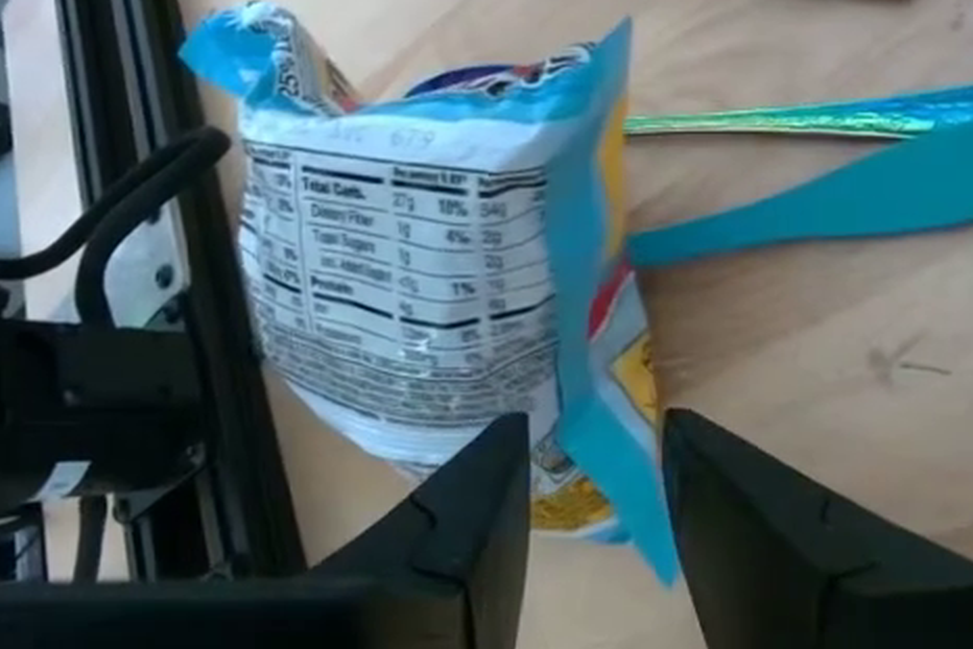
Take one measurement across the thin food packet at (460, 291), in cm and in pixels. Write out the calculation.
True span ~ 7.3 cm
Opposite edges: (253, 310), (634, 276)
Span in the image = sqrt((634 - 253)**2 + (310 - 276)**2) = 383 px
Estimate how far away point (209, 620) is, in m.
0.04
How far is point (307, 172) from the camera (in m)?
0.11
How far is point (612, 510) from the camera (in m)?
0.14
